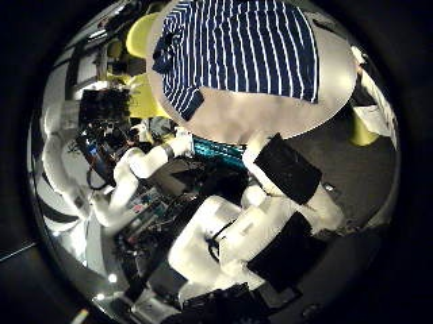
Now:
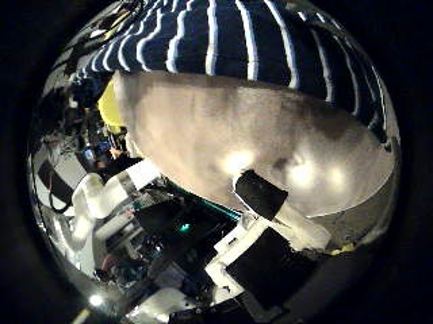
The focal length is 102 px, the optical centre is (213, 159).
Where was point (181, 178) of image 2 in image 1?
[218, 135]
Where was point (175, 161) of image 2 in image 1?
[216, 124]
